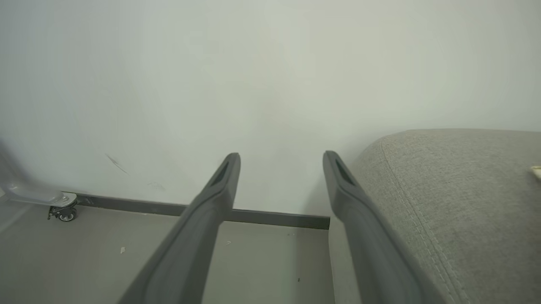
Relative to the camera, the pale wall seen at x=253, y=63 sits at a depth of 329 mm.
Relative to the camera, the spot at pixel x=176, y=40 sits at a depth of 323 mm.
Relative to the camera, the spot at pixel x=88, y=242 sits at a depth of 518 mm.
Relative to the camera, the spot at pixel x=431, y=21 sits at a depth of 264 mm.
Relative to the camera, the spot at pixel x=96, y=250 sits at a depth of 500 mm.
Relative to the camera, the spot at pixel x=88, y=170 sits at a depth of 532 mm.
